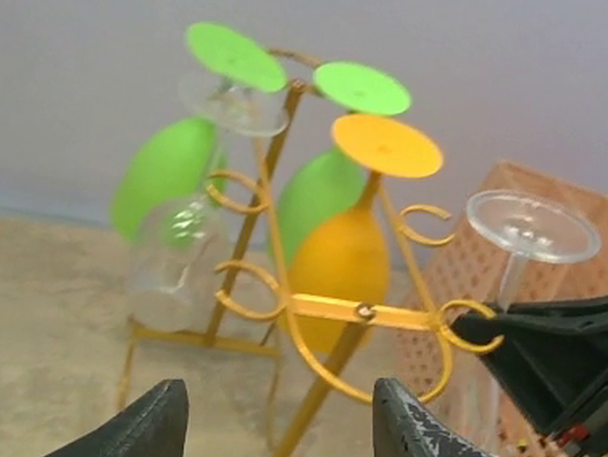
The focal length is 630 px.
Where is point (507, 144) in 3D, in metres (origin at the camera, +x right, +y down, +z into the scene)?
(0.286, -0.117, 0.890)

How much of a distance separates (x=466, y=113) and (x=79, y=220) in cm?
51.1

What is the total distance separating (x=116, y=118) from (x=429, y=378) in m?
0.469

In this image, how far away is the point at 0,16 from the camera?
0.630 meters

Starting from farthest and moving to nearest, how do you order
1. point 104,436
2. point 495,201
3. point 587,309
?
point 495,201, point 587,309, point 104,436

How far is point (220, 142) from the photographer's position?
1.539 feet

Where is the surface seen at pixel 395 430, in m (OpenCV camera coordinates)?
(0.016, 0.036, 0.108)

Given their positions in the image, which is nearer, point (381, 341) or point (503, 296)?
point (503, 296)

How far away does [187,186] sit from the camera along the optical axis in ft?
1.527

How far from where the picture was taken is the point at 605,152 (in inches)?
37.30

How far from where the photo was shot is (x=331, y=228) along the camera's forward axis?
454 millimetres

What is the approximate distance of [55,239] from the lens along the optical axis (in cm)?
72.5

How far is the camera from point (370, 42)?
0.744m

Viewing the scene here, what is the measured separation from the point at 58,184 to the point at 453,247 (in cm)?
47.2

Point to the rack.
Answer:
(323, 362)

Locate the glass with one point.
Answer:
[533, 228]

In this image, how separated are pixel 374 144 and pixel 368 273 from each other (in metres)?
0.094

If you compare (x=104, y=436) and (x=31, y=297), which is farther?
(x=31, y=297)

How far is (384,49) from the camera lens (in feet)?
2.470
